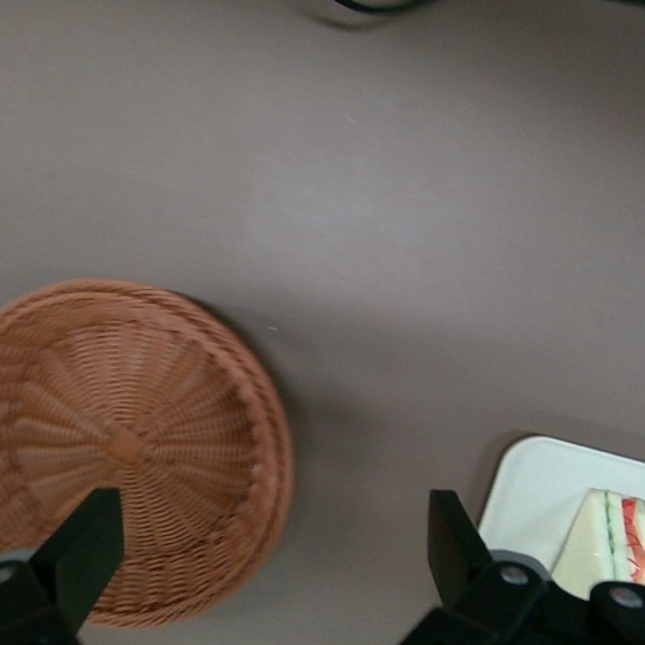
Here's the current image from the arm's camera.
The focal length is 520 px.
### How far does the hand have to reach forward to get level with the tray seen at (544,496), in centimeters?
27.2

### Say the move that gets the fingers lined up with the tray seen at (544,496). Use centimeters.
right by 21.3, then down by 14.2

